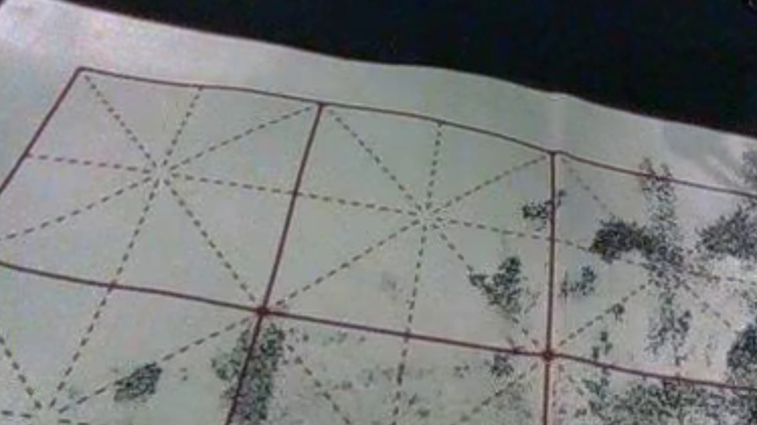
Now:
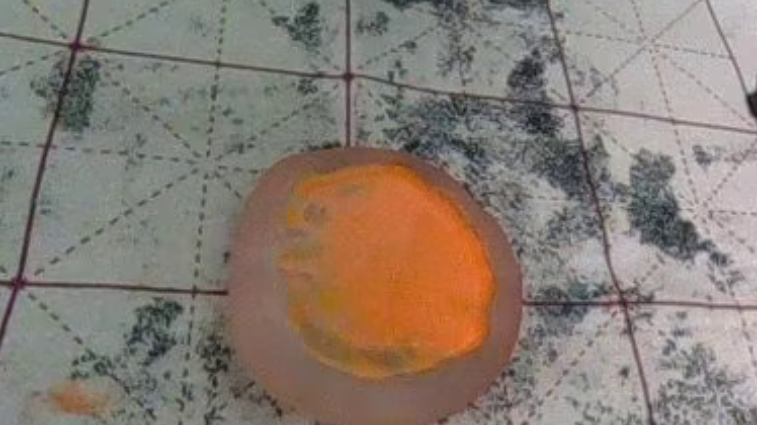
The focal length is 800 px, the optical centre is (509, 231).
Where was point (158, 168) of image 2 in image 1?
out of view
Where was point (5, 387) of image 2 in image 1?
out of view
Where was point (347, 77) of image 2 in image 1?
[546, 356]
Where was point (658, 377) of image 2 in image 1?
out of view
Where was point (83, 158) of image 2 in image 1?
out of view
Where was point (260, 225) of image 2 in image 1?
out of view
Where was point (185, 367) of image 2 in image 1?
out of view
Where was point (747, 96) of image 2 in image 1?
out of view
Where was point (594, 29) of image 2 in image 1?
out of view
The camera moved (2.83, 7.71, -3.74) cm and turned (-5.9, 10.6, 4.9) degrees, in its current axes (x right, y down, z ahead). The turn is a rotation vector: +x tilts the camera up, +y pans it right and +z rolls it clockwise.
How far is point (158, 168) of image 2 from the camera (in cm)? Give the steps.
In image 1: out of view, so can't triangulate
Depth ≈ 26.8 cm
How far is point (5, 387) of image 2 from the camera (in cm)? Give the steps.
In image 1: out of view, so can't triangulate
Depth ≈ 21.6 cm
